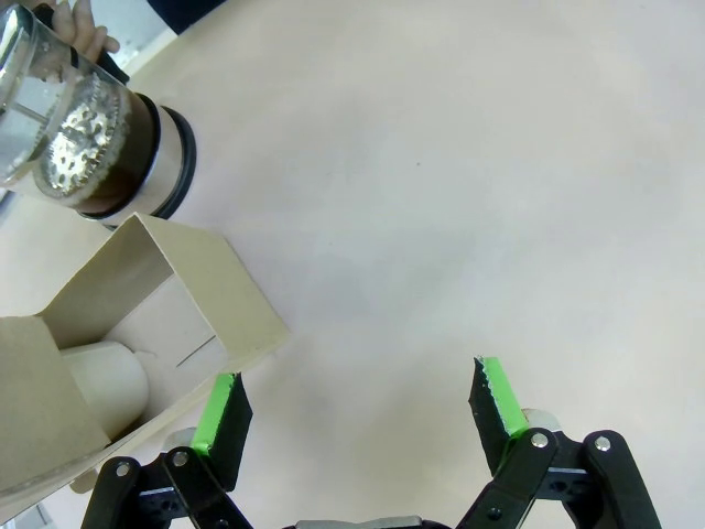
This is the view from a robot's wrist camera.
Q1. In this picture, how far from the camera is the spot at column 447, row 198, in millimeters? Just the number.
A1. 239

Q2. Along the viewing direction, how far away is the spot at column 45, row 150, in millimeters? Just the number.
A2. 156

Q3. Work out how far the spot at column 409, row 478 is from the camera's viewpoint. (Unit: millimeters) Just the number.
A3. 230

Q4. Are the camera and the spot at column 39, row 466 separated by more than 70 mm? Return a boolean.
A4. true

Q5. From this vantage point, how far off is the spot at column 500, row 442, in millimeters? Just the number.
A5. 99

Q6. Measure how far the spot at column 45, row 150 and the spot at column 114, row 465 are from each other. (Unit: millimeters) Just the number.
A6. 165

Q7. I need the depth offset of the spot at column 548, row 260 relative to the spot at column 114, row 465, please. (Unit: millimeters) Just the number.
A7. 143

